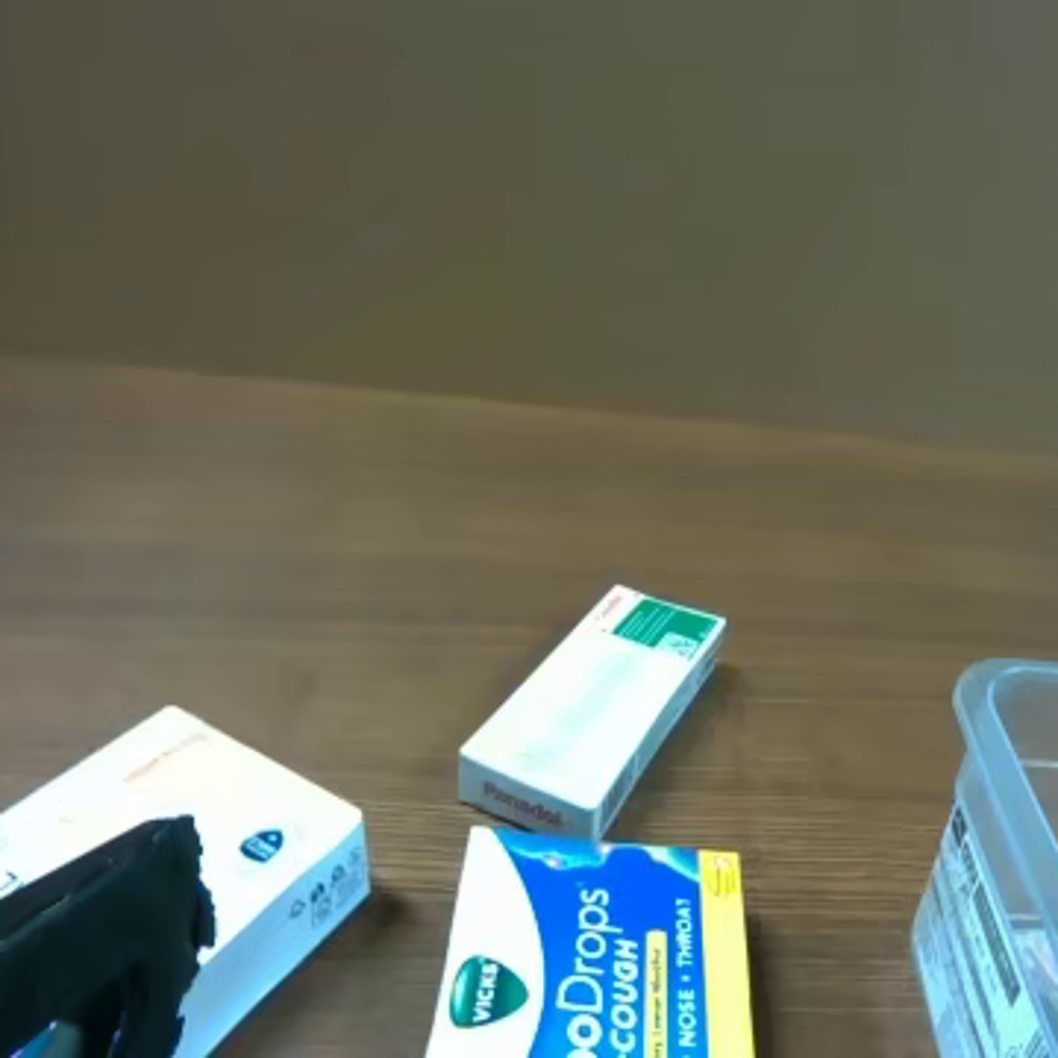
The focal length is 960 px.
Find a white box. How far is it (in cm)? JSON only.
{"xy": [553, 762], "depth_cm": 30.5}
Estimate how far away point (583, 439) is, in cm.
57.5
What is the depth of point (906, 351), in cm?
60.8
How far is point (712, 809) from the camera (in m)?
0.329
